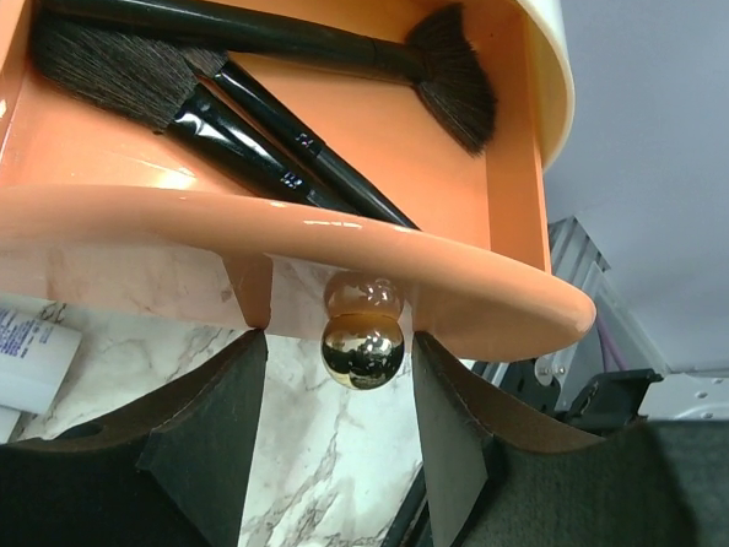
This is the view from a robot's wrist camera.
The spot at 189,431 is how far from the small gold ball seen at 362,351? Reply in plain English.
~4.8cm

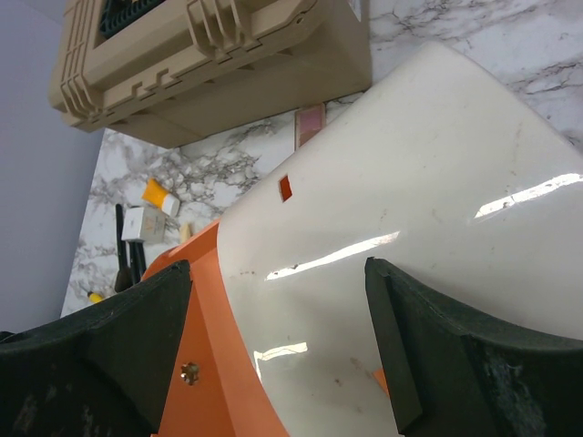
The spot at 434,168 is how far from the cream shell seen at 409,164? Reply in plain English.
~1.1cm

